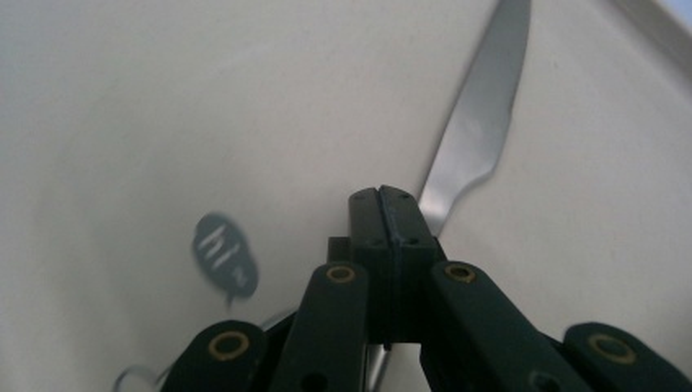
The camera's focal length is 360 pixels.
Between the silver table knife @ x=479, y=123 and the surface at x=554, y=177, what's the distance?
32 millimeters
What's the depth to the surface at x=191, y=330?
The camera is 114 millimeters from the surface at x=191, y=330.
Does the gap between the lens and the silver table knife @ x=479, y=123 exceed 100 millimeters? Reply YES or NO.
YES
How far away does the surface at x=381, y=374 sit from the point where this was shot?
Around 93 millimeters.
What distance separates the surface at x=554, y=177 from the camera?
125 millimeters from the camera.
